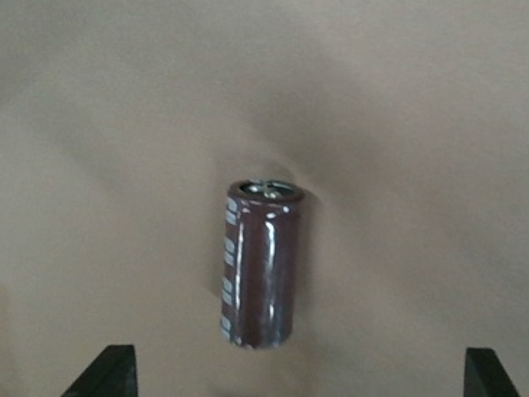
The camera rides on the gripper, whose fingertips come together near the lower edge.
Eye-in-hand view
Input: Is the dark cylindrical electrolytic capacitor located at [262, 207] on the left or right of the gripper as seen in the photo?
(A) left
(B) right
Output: A
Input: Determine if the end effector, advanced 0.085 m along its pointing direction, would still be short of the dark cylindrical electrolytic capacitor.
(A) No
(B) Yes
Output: A
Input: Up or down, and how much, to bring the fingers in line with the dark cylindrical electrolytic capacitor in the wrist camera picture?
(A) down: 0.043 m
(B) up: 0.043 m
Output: B
